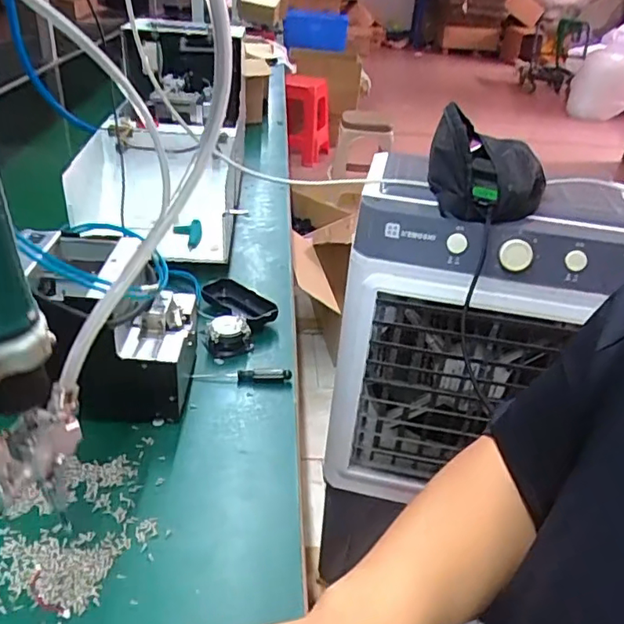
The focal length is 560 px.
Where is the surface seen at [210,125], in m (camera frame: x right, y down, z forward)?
(-0.173, -0.319, 0.953)

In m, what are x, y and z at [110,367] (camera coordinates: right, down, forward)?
(-0.185, 0.051, 0.514)

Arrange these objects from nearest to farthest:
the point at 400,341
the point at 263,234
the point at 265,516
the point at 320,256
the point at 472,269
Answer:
the point at 265,516 < the point at 472,269 < the point at 400,341 < the point at 263,234 < the point at 320,256

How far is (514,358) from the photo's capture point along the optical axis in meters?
0.832

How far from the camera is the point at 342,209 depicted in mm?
2527

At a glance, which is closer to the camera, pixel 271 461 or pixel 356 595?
pixel 356 595

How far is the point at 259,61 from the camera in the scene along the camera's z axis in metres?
1.481

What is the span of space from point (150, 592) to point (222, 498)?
0.332ft

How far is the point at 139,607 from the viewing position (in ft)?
1.341

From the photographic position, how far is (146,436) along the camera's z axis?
0.546 meters

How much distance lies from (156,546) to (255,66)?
4.242 ft

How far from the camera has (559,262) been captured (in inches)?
27.35

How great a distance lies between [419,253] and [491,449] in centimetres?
35.8

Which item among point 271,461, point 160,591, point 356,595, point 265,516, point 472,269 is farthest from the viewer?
point 472,269

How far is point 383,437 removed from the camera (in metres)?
0.920

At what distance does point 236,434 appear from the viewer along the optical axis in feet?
1.848

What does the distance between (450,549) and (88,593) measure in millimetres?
267

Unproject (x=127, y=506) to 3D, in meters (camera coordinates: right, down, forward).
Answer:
(-0.159, 0.167, 0.479)

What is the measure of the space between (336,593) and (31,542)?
258 millimetres

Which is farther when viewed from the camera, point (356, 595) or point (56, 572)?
point (56, 572)

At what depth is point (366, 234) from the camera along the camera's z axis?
2.426 feet

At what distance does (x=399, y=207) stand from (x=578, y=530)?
53.3cm

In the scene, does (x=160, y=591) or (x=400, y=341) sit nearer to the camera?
(x=160, y=591)
